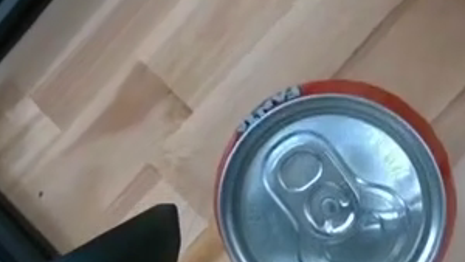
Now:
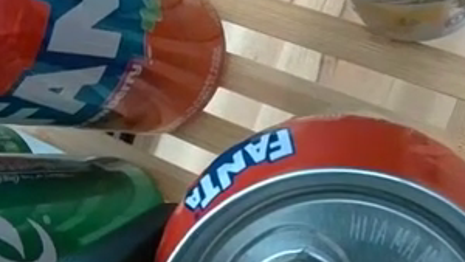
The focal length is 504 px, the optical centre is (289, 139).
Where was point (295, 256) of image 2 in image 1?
moved
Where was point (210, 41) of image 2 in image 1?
out of view
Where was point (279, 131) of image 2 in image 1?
moved
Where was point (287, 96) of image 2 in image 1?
out of view
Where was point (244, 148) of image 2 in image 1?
moved
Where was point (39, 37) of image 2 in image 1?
out of view
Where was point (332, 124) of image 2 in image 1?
moved
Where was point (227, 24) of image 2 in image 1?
out of view
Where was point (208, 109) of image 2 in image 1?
out of view
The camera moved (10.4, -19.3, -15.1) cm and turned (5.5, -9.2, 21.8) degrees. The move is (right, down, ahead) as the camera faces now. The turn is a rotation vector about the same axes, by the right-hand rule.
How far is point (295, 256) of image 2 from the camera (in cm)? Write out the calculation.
Match in image 1: it moved, so can't triangulate
Depth by eye: about 7.5 cm
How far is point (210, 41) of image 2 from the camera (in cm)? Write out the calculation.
Match in image 1: out of view, so can't triangulate
Depth by eye: about 18.7 cm
